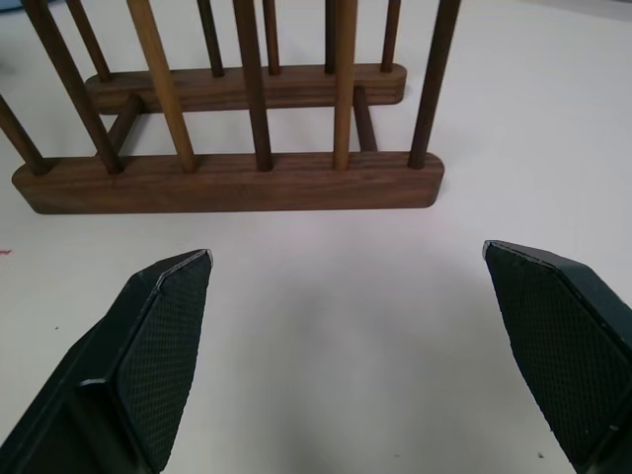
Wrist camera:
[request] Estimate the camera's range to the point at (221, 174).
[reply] 18.6 cm
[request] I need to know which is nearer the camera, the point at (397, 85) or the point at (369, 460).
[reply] The point at (369, 460)
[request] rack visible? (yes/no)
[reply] Yes
